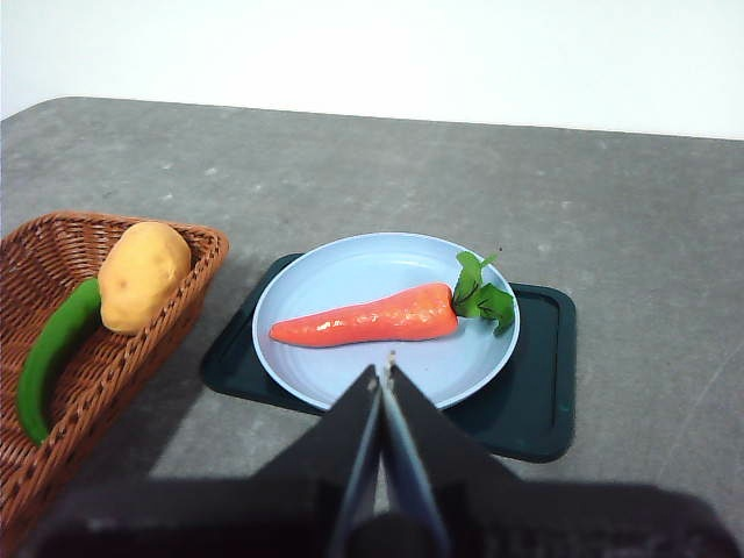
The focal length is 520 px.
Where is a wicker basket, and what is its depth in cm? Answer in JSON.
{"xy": [55, 250], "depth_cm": 46.4}
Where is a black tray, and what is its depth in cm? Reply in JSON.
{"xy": [520, 415], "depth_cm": 34.5}
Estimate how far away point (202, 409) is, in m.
0.370
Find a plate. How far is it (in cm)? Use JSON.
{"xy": [363, 267], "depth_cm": 45.6}
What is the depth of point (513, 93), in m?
0.688
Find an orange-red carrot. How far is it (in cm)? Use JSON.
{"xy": [414, 314], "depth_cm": 37.8}
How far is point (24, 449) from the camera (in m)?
0.345
